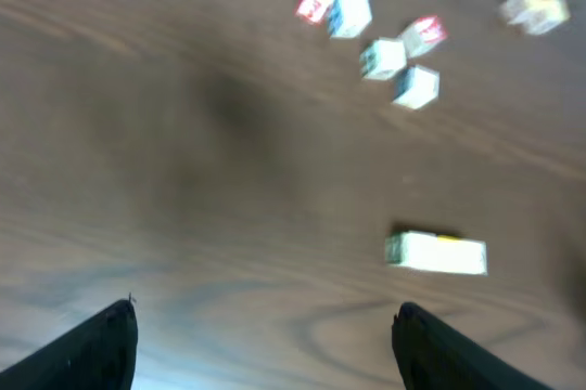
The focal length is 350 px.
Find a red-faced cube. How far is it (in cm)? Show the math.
Location: (423, 34)
Endpoints: (416, 21), (429, 49)
Span in the image = √((429 - 416)² + (49 - 21)²) = 31 px
Actual span ≈ 3.3 cm
Distance = focal length × actual span / span in the image = 350 × 3.3 / 31 = 37.3 cm
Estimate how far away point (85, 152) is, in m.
0.299
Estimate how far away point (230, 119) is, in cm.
33.9
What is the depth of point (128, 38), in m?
0.331
